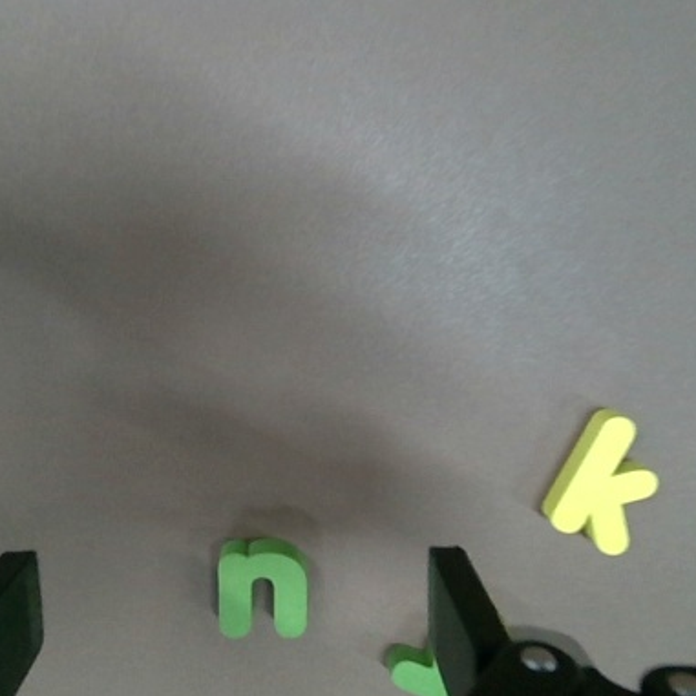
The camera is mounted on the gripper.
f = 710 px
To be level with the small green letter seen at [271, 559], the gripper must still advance 1.7cm.
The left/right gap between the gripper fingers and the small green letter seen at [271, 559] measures 0.8cm to the right.
